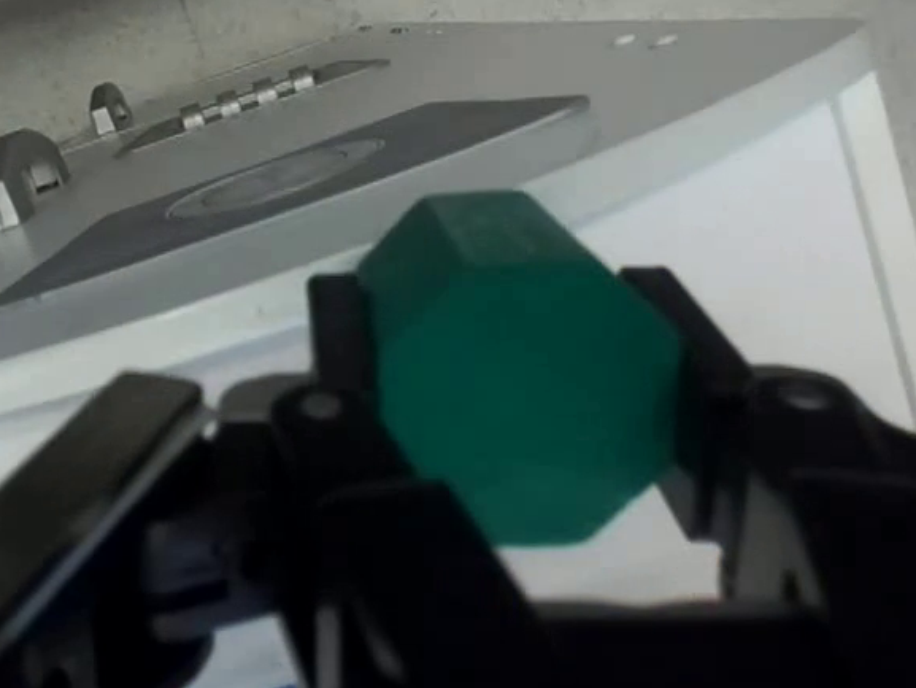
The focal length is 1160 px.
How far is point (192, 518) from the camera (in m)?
0.115
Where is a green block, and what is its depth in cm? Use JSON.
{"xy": [526, 348], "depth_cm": 14.6}
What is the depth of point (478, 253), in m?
0.150
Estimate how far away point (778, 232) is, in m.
0.249
